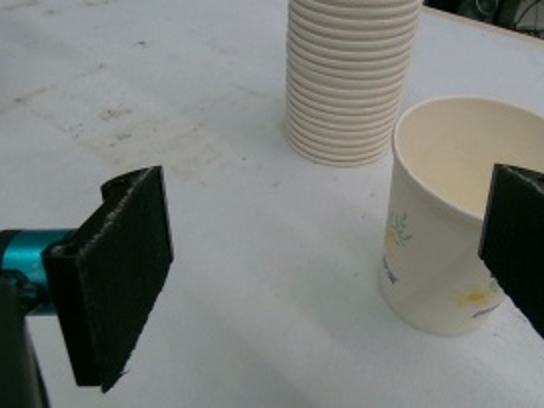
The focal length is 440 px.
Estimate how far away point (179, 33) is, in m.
0.404
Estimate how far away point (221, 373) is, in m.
0.175
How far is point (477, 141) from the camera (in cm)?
18.6
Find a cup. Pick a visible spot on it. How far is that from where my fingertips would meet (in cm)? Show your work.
Where the fingertips would meet: pixel (325, 241), depth ~ 11.2 cm
Cup: pixel (459, 135), depth ~ 18.6 cm
Forward = object depth - fingertip depth = 18.6 - 11.2 = 7.4 cm
Right of the fingertips ~ 6.3 cm
Down from the fingertips ~ -4.1 cm
Straight-line distance = sqrt(forward**2 + right**2 + down**2) = sqrt(7.4**2 + 6.3**2 + (-4.1)**2) = 10.5 cm
